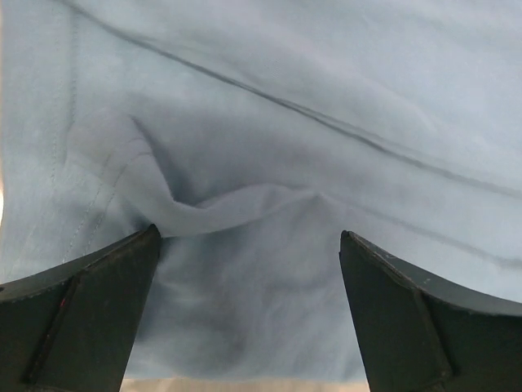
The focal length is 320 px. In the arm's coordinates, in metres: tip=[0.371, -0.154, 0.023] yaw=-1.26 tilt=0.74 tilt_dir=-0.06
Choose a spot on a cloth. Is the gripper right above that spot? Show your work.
Cloth: pixel (259, 128)
Spot straight below the gripper: (242, 231)
Offset right in the image ≈ 0.010 m
Offset up in the image ≈ 0.049 m
Image right, in the arm's axes = (cos(yaw), sin(yaw)) = (cos(-1.26), sin(-1.26)) = (0.306, -0.952)
Image up, in the arm's axes = (-sin(yaw), cos(yaw)) = (0.952, 0.306)
Move = offset right × image right + offset up × image up = 0.010 × (0.306, -0.952) + 0.049 × (0.952, 0.306) = (0.050, 0.005) m
Goal = tip + move = (0.371, -0.154) + (0.050, 0.005) = (0.421, -0.149) m
Distance to move = √(0.050² + 0.005²) = 0.050 m
Lined up (within 0.02 m)? 0.050 ≥ 0.02, so no
